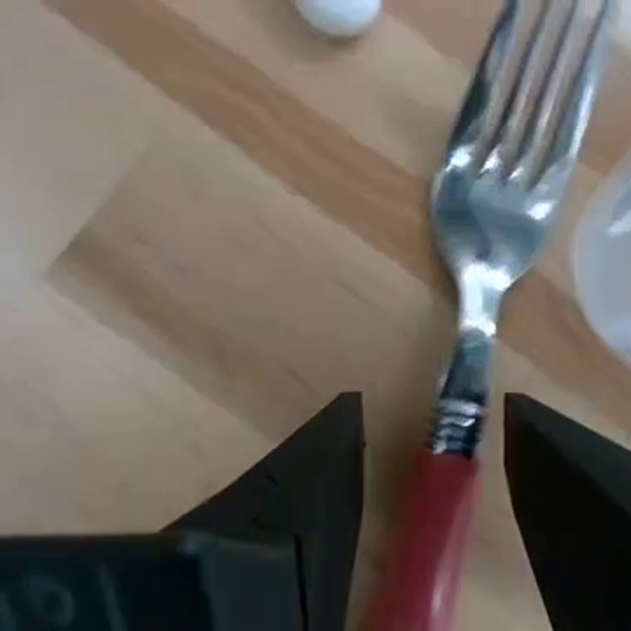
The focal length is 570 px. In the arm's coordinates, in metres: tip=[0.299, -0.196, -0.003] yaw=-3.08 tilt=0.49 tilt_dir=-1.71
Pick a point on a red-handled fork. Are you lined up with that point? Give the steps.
Red-handled fork: at (468, 333)
Spot straight below the gripper: (439, 411)
Error right in the image ≈ 0.007 m
Error up in the image ≈ 0.016 m
Image right, in the arm's axes = (cos(yaw), sin(yaw)) = (cos(-3.08), sin(-3.08)) = (-0.998, -0.062)
Image up, in the arm's axes = (-sin(yaw), cos(yaw)) = (0.062, -0.998)
Move = error right × image right + error up × image up = 0.007 × (-0.998, -0.062) + 0.016 × (0.062, -0.998) = (-0.006, -0.016) m
Target = tip + move = (0.299, -0.196) + (-0.006, -0.016) = (0.293, -0.212) m
Length of the move = √((-0.006)² + (-0.016)²) = 0.017 m
Lined up (within 0.02 m)? 0.017 < 0.02, so yes
